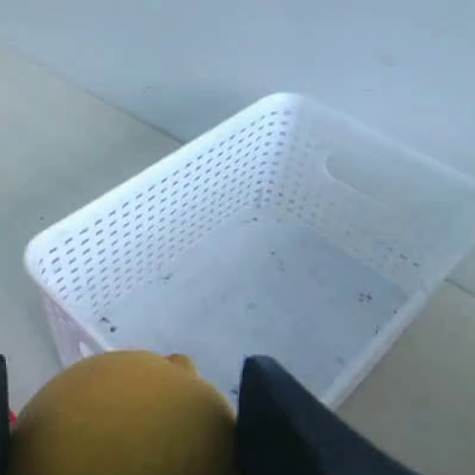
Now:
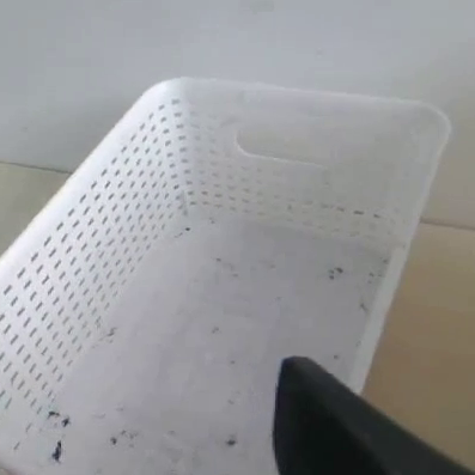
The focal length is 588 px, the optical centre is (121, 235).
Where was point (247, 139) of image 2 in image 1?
[334, 164]
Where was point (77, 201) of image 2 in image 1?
[183, 165]
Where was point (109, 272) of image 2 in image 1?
[183, 230]
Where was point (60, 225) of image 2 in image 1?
[164, 179]
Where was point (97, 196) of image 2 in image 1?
[198, 167]
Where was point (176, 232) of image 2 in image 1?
[245, 218]
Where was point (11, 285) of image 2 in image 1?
[115, 211]
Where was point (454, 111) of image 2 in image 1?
out of view
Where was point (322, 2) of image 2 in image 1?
[438, 78]
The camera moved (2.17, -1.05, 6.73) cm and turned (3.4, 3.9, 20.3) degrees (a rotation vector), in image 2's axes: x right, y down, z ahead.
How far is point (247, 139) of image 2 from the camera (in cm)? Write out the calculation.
Same point in image 1: (334, 164)
Lens distortion: small
With the camera's turn undone = (334, 164) rotated by (-3.4, -3.9, -20.3) degrees = (258, 139)
Parallax in x = 258 - 247 = 11 px
Pixels from centre = 258 - 121 = 137 px
Depth = (focal length * move right - pixels from centre * move ahead) / parallax = (588 * 2.17 - 137 * 6.73) / 11 = (1275.96 - 922.01) / 11 = 353.95 / 11 = 32.2 cm
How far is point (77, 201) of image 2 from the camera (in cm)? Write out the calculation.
Same point in image 1: (183, 165)
Lens distortion: small
With the camera's turn undone = (183, 165) rotated by (-3.4, -3.9, -20.3) degrees = (122, 190)
Parallax in x = 122 - 77 = 45 px
Pixels from centre = 122 - 121 = 1 px
Depth = (focal length * move right - pixels from centre * move ahead) / parallax = (588 * 2.17 - 1 * 6.73) / 45 = (1275.96 - 6.73) / 45 = 1269.23 / 45 = 28.2 cm
